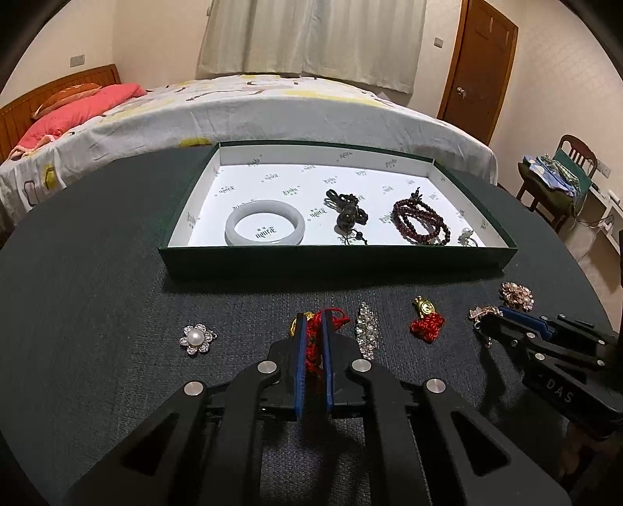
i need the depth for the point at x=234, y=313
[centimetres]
approximately 14.7 cm

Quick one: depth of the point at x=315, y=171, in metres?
approximately 0.298 m

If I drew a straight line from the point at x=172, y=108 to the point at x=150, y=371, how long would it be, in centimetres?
approximately 54.1 cm

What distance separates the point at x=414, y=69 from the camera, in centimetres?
approximately 133.6 cm

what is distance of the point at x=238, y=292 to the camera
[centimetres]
approximately 15.9 cm

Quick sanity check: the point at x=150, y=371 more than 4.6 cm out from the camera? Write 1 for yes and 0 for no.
1

